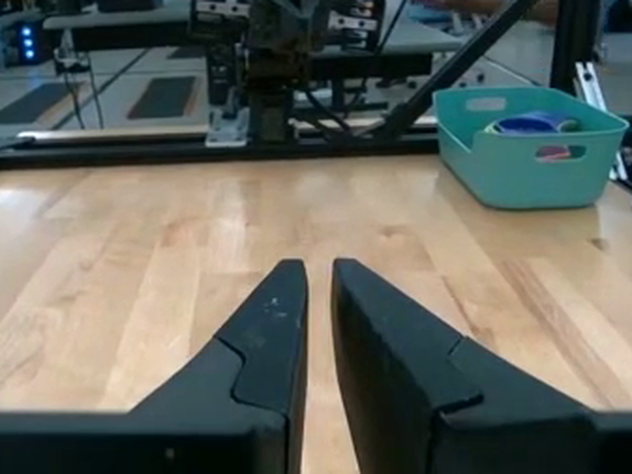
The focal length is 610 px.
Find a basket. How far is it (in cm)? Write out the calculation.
Position in the image: (514, 178)
Opposite edges: (439, 148), (617, 148)
Size in the image = 617 − 439 = 178 px
Real size ≈ 17.9 cm
Depth = focal length × real size / size in the image = 610 × 17.9 / 178 = 61.3 cm
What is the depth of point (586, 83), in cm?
68.8
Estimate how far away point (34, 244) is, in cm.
55.6
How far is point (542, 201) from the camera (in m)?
0.570
